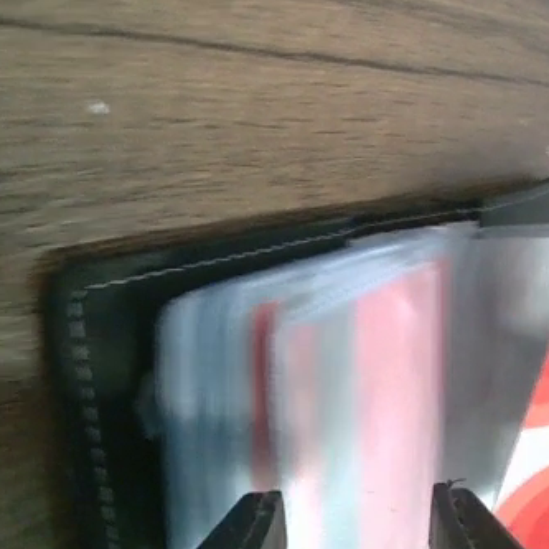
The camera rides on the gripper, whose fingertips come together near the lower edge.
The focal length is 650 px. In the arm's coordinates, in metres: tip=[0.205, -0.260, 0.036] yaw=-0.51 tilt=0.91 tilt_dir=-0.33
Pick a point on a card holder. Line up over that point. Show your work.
Card holder: pixel (104, 294)
Going straight down, the gripper lands at: (290, 494)
Offset right in the image ≈ -0.021 m
Offset up in the image ≈ 0.037 m
Image right, in the arm's axes = (cos(yaw), sin(yaw)) = (cos(-0.51), sin(-0.51)) = (0.873, -0.488)
Image up, in the arm's axes = (-sin(yaw), cos(yaw)) = (0.488, 0.873)
Move = offset right × image right + offset up × image up = -0.021 × (0.873, -0.488) + 0.037 × (0.488, 0.873) = (0.000, 0.043) m
Goal = tip + move = (0.205, -0.260) + (0.000, 0.043) = (0.205, -0.217) m
Distance to move = √(0.000² + 0.043²) = 0.043 m
Lined up before moving (within 0.02 m)? 0.043 ≥ 0.02, so no
